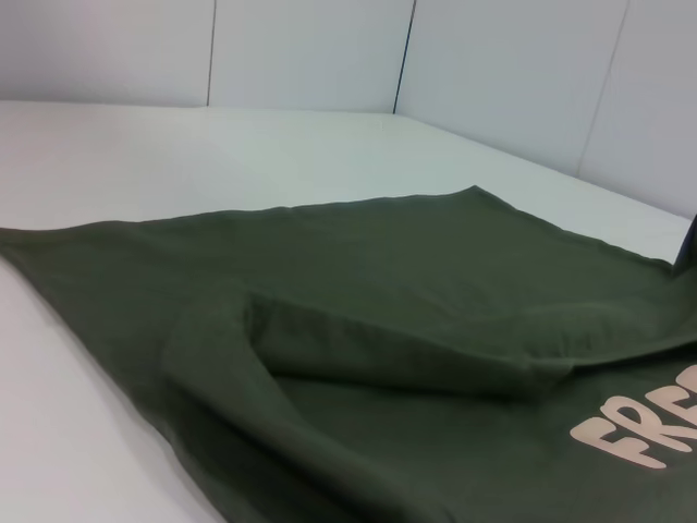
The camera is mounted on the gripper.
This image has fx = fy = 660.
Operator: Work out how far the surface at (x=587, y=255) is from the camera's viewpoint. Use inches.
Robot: 24.7 in
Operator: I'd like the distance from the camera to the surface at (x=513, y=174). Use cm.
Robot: 93.0 cm
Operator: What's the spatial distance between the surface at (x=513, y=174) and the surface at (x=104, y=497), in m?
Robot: 0.781 m
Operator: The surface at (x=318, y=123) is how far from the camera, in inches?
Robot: 40.7 in
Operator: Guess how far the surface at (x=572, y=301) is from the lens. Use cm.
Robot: 51.7 cm
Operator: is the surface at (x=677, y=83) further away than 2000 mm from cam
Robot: No
